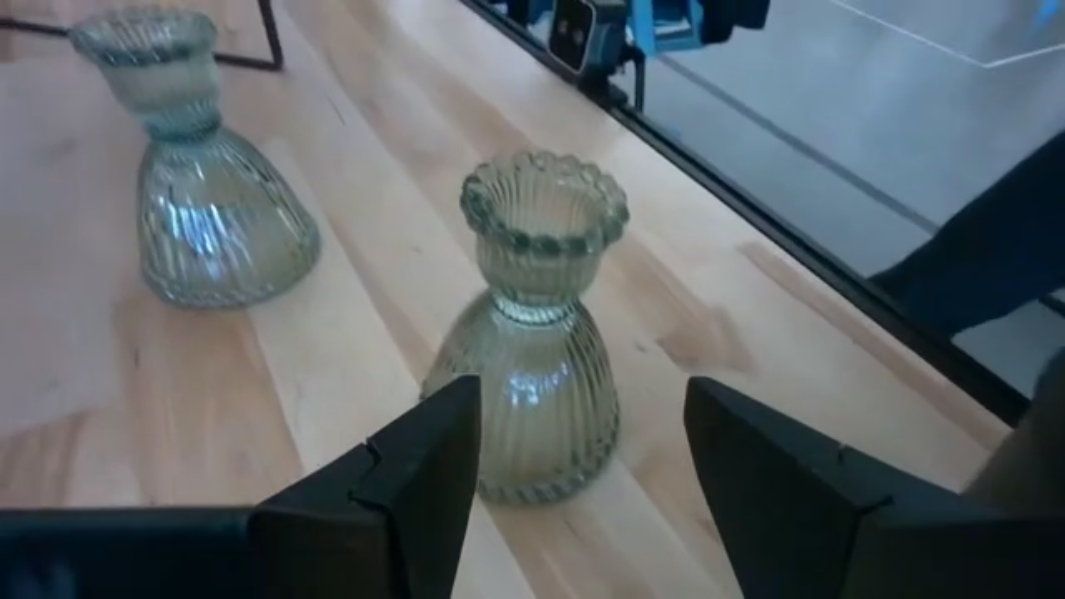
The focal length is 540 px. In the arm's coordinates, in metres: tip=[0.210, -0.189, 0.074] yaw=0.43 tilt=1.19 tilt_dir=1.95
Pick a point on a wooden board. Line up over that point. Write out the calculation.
Wooden board: at (172, 406)
Where the gripper would land: (540, 546)
Error right in the picture ≈ -0.121 m
Error up in the picture ≈ 0.038 m
Picture right, in the arm's axes = (cos(yaw), sin(yaw)) = (cos(0.43), sin(0.43)) = (0.909, 0.417)
Picture up, in the arm's axes = (-sin(yaw), cos(yaw)) = (-0.417, 0.909)
Move = error right × picture right + error up × picture up = -0.121 × (0.909, 0.417) + 0.038 × (-0.417, 0.909) = (-0.126, -0.016) m
Target = tip + move = (0.210, -0.189) + (-0.126, -0.016) = (0.084, -0.205) m
Distance to move = √((-0.126)² + (-0.016)²) = 0.127 m
Lined up before the move (within 0.02 m)? 0.127 ≥ 0.02, so no
